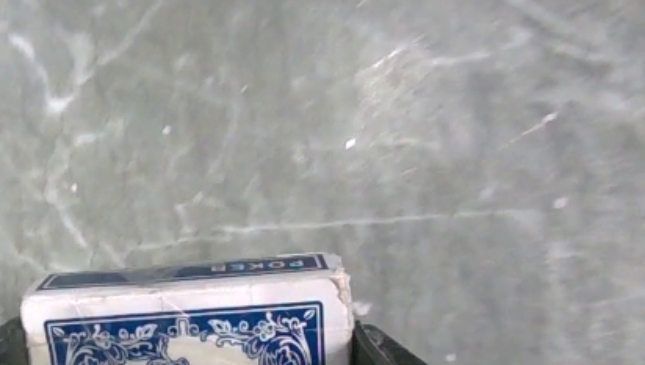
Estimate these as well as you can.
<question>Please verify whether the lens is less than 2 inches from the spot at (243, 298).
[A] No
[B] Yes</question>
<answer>A</answer>
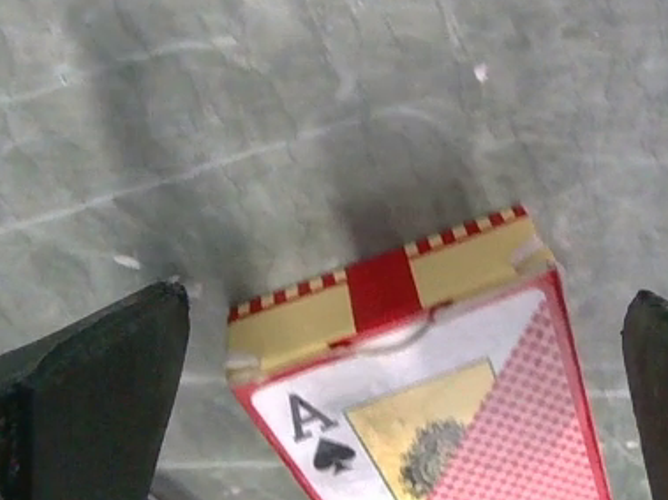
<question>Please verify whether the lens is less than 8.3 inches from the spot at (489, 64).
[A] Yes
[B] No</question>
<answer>A</answer>
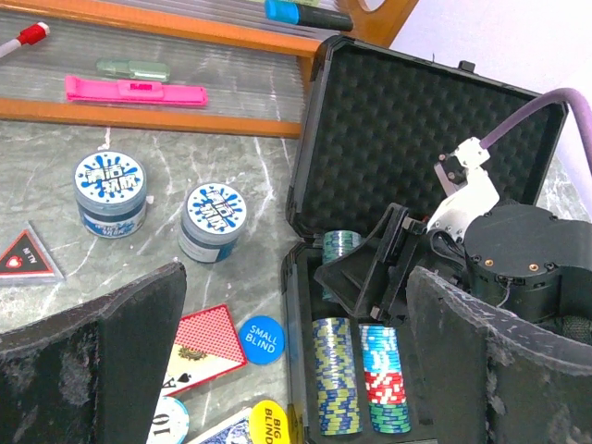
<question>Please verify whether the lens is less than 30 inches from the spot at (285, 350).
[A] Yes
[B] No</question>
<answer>A</answer>
